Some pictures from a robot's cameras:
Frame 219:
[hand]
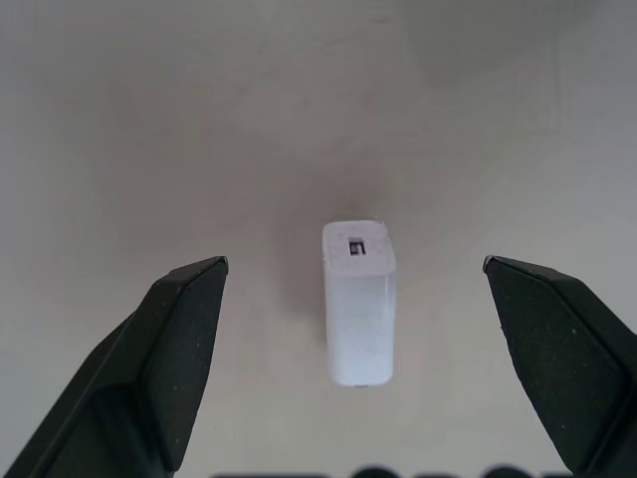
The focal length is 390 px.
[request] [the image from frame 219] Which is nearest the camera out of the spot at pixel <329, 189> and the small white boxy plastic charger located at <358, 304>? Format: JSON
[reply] {"answer": "small white boxy plastic charger located at <358, 304>"}
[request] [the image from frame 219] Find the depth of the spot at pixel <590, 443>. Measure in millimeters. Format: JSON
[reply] {"answer_mm": 65}
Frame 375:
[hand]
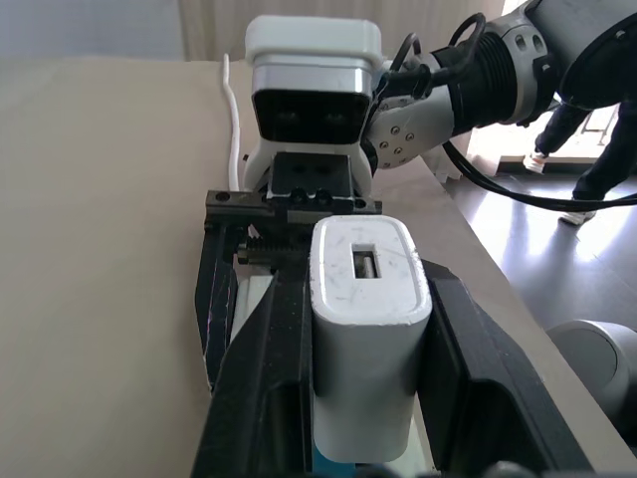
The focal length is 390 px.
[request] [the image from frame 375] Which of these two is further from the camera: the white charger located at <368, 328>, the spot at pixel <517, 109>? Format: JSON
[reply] {"answer": "spot at pixel <517, 109>"}
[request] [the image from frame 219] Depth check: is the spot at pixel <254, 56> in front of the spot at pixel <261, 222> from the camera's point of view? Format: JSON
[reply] {"answer": true}
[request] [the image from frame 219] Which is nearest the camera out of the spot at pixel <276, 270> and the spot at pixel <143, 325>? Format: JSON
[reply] {"answer": "spot at pixel <143, 325>"}
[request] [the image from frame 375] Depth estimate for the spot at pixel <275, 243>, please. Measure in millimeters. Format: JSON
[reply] {"answer_mm": 174}
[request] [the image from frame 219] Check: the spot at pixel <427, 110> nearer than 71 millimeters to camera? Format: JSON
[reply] {"answer": false}
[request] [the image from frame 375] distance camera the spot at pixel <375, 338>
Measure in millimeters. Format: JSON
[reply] {"answer_mm": 69}
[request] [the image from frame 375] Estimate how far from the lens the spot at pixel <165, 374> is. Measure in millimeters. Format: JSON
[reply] {"answer_mm": 162}
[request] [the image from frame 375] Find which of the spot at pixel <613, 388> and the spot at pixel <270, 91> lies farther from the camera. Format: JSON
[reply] {"answer": "spot at pixel <613, 388>"}
